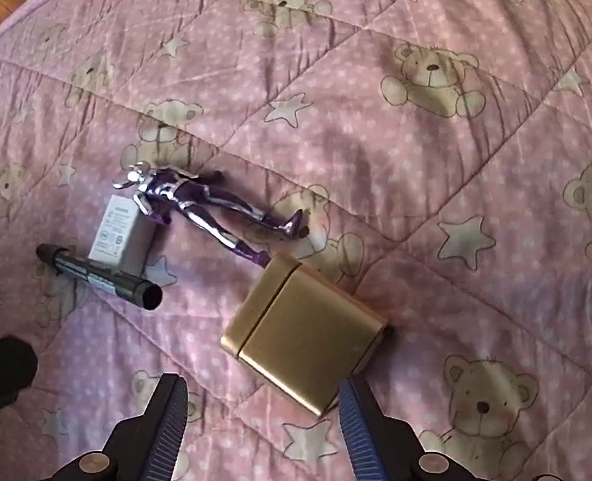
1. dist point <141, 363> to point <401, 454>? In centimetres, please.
~17.4 cm
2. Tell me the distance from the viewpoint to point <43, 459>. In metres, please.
~0.215 m
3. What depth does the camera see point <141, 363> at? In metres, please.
~0.215 m
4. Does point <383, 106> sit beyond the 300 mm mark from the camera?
no
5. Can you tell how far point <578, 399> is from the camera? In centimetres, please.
~14.9 cm
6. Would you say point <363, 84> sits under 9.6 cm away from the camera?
no
